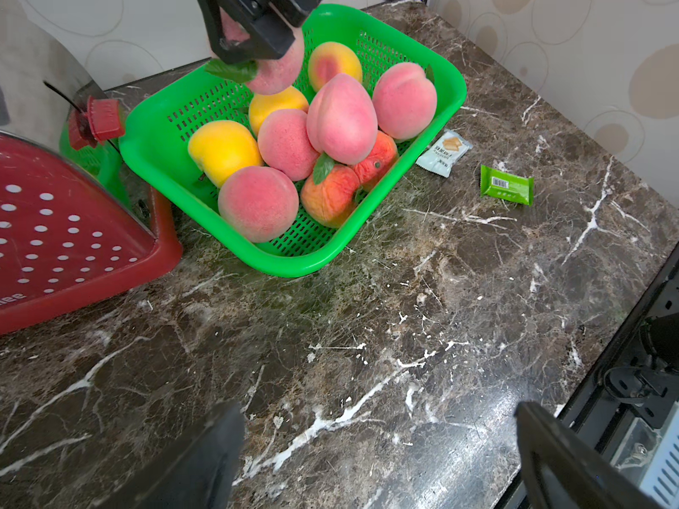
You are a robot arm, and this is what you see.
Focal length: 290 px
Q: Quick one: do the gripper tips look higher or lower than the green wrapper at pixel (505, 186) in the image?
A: Lower
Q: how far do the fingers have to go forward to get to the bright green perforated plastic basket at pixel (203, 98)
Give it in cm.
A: ~32.0 cm
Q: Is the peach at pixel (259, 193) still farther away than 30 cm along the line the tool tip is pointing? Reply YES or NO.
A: NO
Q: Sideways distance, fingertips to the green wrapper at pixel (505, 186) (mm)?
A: 195 mm right
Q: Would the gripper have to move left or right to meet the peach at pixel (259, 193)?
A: Left
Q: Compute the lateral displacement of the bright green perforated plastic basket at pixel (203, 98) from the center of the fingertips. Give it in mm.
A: 207 mm left
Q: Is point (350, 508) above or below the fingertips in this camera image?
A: Below
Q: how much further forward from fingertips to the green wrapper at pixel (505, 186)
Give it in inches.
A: ~14.4 in
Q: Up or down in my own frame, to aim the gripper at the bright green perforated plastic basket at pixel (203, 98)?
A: Up
